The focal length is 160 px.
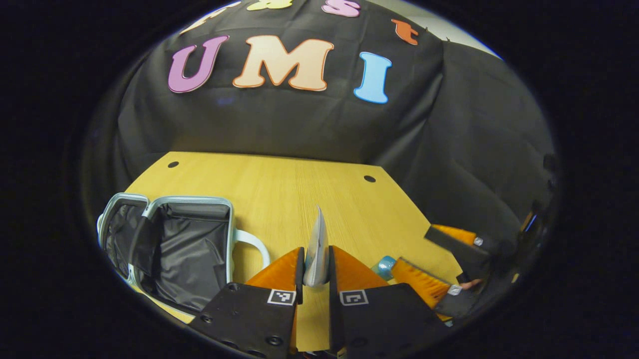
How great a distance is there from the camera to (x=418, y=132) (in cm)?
68.5

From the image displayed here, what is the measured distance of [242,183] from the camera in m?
0.460

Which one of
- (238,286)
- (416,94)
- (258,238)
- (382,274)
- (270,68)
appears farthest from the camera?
(416,94)

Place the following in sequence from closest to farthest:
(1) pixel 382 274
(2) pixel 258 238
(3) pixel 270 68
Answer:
1. (1) pixel 382 274
2. (2) pixel 258 238
3. (3) pixel 270 68

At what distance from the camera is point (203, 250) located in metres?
0.231

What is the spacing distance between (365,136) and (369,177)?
0.703ft

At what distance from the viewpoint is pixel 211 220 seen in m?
0.294

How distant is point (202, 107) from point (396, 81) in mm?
822

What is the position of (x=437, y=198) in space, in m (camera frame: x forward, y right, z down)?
(0.737, 0.680, 0.102)

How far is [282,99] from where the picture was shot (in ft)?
1.639

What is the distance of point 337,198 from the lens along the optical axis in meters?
0.480

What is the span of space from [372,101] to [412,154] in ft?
1.247

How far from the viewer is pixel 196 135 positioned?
1.634 feet

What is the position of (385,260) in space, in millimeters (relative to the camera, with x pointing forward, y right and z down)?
(167, 84, 111)

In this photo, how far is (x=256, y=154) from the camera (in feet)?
2.070

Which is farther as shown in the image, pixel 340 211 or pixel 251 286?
pixel 340 211

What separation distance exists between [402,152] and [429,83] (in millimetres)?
487

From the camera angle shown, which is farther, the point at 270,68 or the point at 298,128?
the point at 298,128

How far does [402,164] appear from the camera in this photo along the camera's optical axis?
74.5 centimetres

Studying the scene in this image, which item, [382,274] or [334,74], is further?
[334,74]

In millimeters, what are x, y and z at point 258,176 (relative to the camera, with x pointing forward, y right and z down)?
(512, -206, -24)

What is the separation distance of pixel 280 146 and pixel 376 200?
0.436 m

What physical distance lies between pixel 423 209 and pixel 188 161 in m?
1.263
